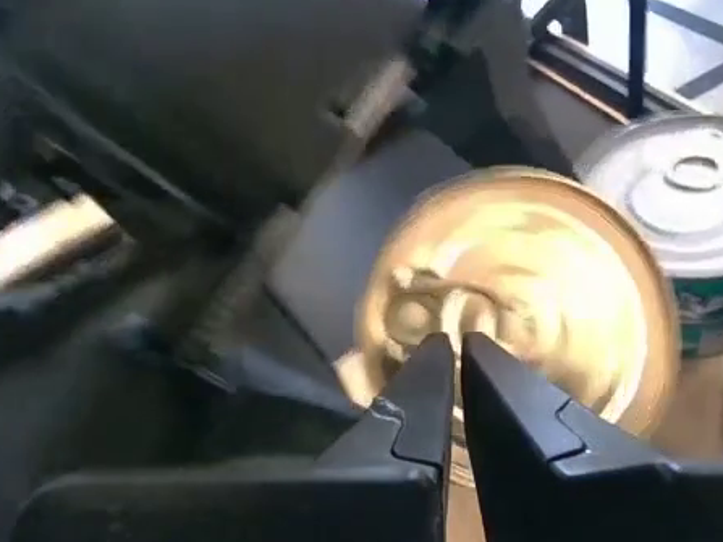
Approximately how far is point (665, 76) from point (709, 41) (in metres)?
0.21

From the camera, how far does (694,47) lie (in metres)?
1.57

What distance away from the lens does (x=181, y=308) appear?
0.14 meters

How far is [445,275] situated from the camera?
0.14 meters

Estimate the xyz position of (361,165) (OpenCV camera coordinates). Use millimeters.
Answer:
(1, -92, 464)

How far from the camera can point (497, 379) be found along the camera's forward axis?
0.08m

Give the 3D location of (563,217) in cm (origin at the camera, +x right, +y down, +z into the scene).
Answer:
(5.6, -1.5, 14.2)

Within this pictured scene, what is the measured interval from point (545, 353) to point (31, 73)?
0.13 m

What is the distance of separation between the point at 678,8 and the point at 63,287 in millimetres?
2052

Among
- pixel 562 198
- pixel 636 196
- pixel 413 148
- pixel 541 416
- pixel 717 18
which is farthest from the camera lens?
pixel 717 18

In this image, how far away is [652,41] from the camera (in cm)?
165.9

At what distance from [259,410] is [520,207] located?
3.45 inches

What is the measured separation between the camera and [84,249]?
1.661ft

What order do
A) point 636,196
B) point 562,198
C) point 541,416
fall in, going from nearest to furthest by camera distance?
1. point 541,416
2. point 562,198
3. point 636,196

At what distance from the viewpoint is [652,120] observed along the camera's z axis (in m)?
0.22

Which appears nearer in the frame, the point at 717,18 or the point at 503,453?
the point at 503,453

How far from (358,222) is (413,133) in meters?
0.11

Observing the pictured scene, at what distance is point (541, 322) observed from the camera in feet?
0.43

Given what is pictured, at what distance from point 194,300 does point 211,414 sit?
0.095ft

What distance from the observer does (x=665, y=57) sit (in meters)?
1.59

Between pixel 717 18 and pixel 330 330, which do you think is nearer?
pixel 330 330

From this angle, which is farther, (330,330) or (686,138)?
(330,330)

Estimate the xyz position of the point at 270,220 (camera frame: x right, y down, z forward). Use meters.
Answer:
(-0.022, -0.012, 0.132)
